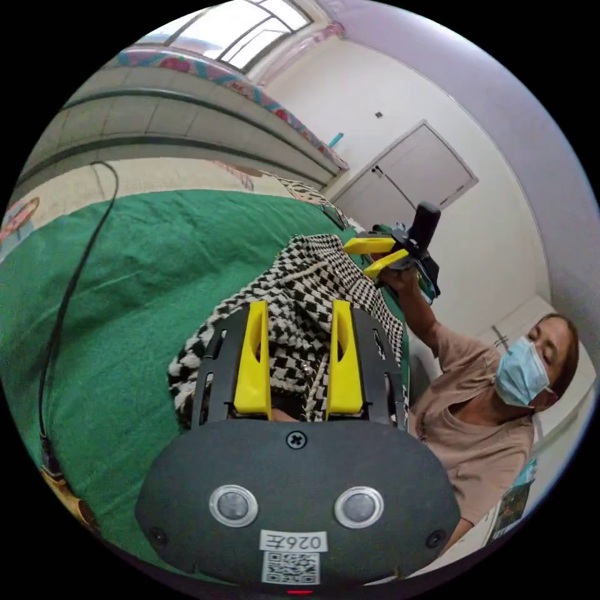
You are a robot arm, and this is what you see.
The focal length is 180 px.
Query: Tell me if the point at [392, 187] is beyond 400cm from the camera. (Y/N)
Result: N
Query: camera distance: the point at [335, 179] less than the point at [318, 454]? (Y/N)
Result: N
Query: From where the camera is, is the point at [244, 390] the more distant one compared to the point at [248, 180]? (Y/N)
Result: N
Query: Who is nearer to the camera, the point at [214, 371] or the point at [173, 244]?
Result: the point at [214, 371]
